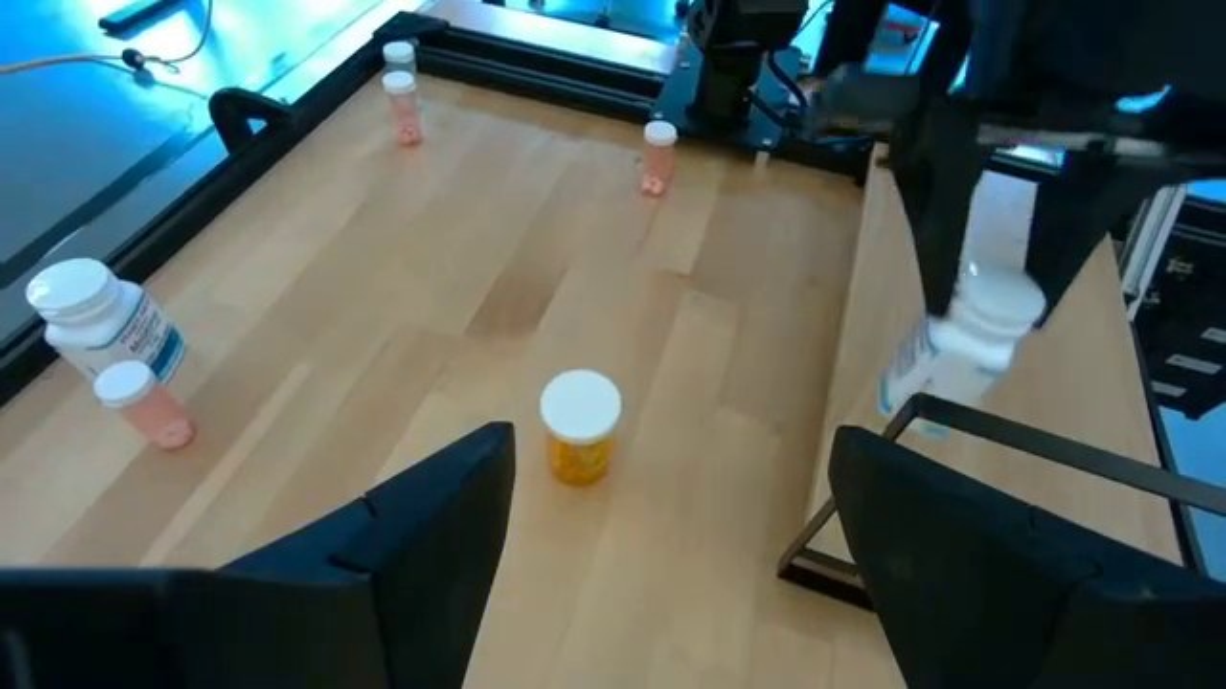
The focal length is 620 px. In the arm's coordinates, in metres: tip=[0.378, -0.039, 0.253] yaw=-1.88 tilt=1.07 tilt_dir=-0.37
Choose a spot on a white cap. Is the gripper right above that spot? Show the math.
White cap: at (579, 425)
Going straight down, the gripper lands: below the image
Offset right in the image ≈ -0.012 m
Offset up in the image ≈ 0.133 m
Image right, in the arm's axes = (cos(yaw), sin(yaw)) = (cos(-1.88), sin(-1.88)) = (-0.304, -0.953)
Image up, in the arm's axes = (-sin(yaw), cos(yaw)) = (0.953, -0.304)
Move = offset right × image right + offset up × image up = -0.012 × (-0.304, -0.953) + 0.133 × (0.953, -0.304) = (0.130, -0.029) m
Goal = tip + move = (0.378, -0.039) + (0.130, -0.029) = (0.508, -0.068) m
Length of the move = √(0.130² + (-0.029)²) = 0.133 m
Lined up (within 0.02 m)? 0.133 ≥ 0.02, so no
